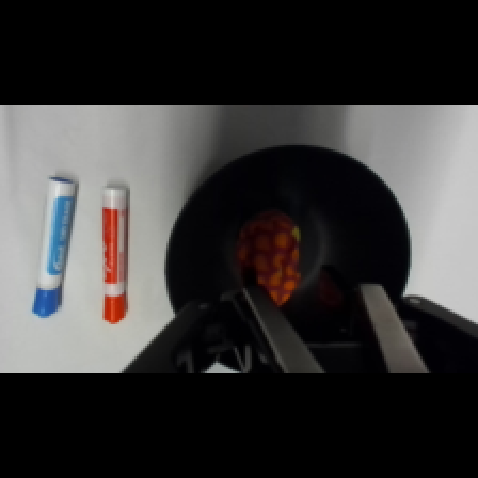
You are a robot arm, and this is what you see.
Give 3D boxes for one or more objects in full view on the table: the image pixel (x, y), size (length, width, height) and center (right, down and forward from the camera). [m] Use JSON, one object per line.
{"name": "blue dry erase marker", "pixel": [60, 199], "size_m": [0.118, 0.019, 0.016], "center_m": [-0.152, 0.009, 0.216]}

